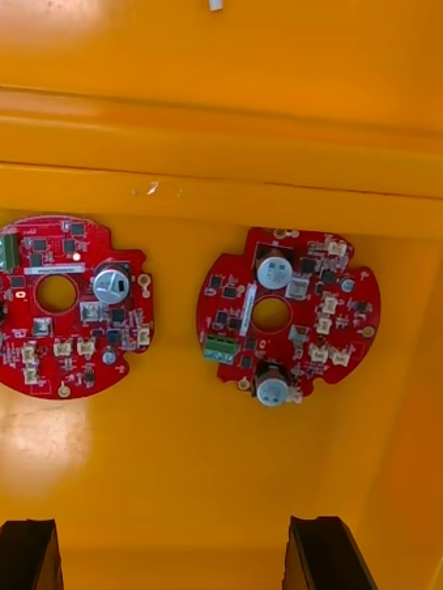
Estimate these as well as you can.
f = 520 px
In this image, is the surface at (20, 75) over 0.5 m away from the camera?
Nope
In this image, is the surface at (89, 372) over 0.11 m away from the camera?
Yep
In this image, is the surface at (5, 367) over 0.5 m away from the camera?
Nope
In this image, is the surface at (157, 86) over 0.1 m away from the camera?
Yep
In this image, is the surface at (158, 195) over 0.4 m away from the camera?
Nope
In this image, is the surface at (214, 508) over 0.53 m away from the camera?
Nope
